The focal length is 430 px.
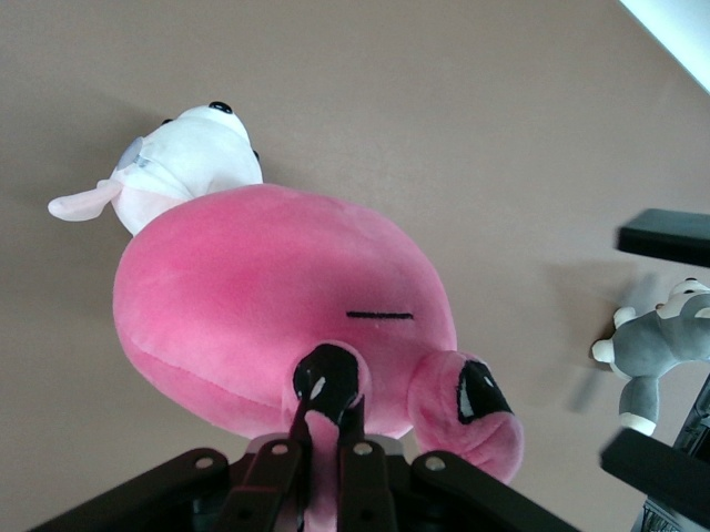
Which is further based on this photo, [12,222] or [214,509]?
[12,222]

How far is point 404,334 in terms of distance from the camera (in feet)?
0.621

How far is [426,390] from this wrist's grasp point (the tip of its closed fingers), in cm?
4.0

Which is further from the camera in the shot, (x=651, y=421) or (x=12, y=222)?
(x=651, y=421)

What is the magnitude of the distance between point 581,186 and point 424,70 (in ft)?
1.058

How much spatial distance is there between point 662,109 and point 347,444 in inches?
31.77

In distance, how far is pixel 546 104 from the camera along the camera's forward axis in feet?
1.915

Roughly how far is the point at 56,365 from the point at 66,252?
0.376 ft

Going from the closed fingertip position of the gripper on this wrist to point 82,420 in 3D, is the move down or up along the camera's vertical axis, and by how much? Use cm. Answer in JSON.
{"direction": "down", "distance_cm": 9.3}

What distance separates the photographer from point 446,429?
15.6 centimetres

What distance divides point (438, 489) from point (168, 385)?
0.467 ft

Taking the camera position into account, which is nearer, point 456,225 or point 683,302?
point 456,225

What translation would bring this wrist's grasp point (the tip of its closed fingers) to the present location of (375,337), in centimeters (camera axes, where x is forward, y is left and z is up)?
(2.1, -1.8, 3.4)

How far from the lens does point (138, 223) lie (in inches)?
11.17

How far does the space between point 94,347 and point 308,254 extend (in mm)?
344

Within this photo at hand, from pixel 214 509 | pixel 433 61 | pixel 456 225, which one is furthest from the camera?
pixel 456 225

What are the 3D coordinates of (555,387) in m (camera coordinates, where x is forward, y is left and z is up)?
(0.745, -0.343, -0.203)

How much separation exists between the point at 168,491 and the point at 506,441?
4.21 inches

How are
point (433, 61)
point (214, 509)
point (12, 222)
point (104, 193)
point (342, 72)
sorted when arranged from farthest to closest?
point (433, 61)
point (342, 72)
point (12, 222)
point (104, 193)
point (214, 509)

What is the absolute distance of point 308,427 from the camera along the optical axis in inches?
5.17

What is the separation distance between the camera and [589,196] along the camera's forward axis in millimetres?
663

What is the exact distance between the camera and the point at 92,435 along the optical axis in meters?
0.449

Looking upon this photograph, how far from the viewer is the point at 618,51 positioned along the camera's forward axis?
61.3 centimetres

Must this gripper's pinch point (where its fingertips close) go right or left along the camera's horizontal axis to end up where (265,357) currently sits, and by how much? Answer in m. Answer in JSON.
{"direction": "left", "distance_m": 0.028}

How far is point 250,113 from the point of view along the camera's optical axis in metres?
0.432

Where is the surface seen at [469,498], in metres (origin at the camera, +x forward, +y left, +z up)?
(0.097, -0.025, -0.051)

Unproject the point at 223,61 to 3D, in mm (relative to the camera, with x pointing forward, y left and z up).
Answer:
(411, 130, 201)
